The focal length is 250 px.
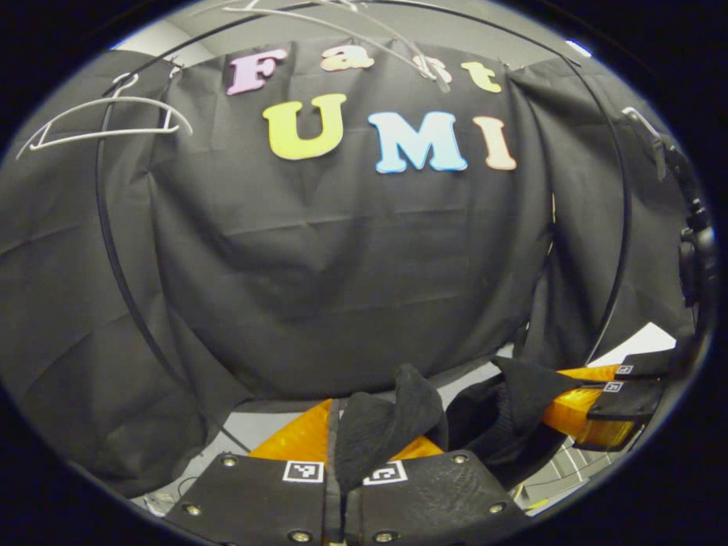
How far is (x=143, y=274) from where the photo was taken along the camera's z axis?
0.648m

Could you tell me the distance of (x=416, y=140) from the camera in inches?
28.91

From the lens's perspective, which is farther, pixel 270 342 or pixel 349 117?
pixel 270 342

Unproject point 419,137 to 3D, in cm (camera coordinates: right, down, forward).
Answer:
(20.2, -52.9, 73.2)

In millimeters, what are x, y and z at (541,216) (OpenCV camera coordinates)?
(711, -254, 788)

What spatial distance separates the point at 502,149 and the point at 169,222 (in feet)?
4.316

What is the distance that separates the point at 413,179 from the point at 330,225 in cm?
32.0

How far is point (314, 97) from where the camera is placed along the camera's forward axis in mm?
654

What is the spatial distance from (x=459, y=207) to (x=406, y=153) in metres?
0.273

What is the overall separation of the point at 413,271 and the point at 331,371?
1.851ft

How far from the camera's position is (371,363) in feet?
3.091

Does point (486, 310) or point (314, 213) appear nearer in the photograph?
point (314, 213)

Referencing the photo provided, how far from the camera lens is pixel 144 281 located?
0.653m

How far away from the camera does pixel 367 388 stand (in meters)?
0.999

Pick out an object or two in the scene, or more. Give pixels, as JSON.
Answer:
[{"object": "white hangers", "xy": [101, 125]}, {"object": "black knitted garment", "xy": [391, 416]}, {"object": "black rail", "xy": [106, 228]}]

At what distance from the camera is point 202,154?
665 mm

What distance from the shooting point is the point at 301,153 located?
0.727 metres
